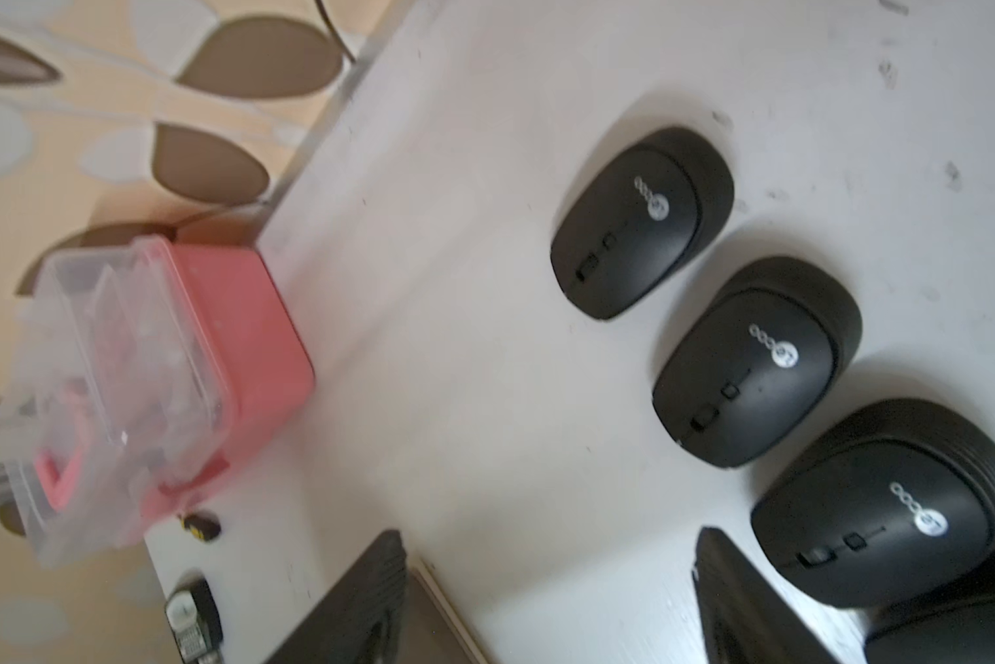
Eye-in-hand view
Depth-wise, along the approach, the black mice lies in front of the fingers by 91 millimetres.
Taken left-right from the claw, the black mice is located 87 millimetres right.
